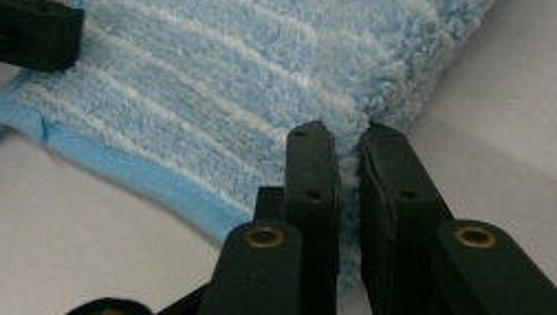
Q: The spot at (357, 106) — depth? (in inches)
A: 3.7 inches
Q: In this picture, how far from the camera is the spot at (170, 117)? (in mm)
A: 132 millimeters
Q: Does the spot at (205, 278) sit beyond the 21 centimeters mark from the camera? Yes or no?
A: no
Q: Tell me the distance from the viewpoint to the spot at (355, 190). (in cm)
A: 8.9 centimeters
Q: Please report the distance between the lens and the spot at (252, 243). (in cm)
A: 6.9 centimeters
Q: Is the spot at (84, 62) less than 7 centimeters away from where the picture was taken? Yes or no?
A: no
